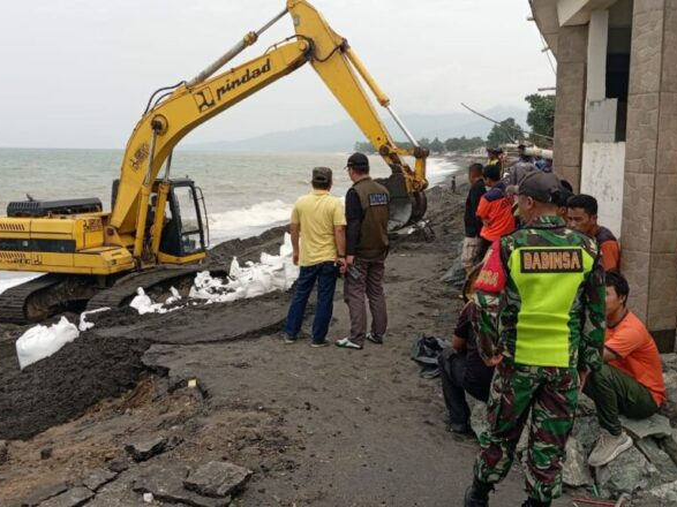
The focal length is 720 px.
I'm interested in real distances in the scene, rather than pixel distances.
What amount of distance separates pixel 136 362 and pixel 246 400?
5.71 feet

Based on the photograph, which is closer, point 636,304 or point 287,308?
point 636,304

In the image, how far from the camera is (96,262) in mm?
10524

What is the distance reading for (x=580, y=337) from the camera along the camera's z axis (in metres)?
3.55

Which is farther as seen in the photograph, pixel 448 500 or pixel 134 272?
pixel 134 272

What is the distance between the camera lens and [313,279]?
715cm

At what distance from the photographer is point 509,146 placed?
104 ft

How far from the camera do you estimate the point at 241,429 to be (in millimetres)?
4974

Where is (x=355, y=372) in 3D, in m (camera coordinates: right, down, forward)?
(0.15, 1.07, 6.44)

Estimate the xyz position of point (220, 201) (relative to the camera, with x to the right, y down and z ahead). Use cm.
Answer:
(-606, -270, 3711)

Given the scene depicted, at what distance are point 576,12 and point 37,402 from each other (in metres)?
7.22

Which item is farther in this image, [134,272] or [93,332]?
[134,272]

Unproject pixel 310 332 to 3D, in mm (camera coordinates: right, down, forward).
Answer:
(-303, 864, 7880)

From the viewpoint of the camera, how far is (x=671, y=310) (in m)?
5.97

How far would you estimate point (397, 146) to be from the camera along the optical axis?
12380mm

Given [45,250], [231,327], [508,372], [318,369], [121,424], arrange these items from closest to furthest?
1. [508,372]
2. [121,424]
3. [318,369]
4. [231,327]
5. [45,250]

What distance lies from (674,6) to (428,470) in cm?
408

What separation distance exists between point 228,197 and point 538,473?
1448 inches

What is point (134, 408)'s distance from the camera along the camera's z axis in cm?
609

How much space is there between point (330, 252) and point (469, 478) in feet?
9.71

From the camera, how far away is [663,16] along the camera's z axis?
5678 millimetres

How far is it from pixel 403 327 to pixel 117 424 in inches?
140

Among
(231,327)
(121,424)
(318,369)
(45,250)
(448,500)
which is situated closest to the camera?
(448,500)
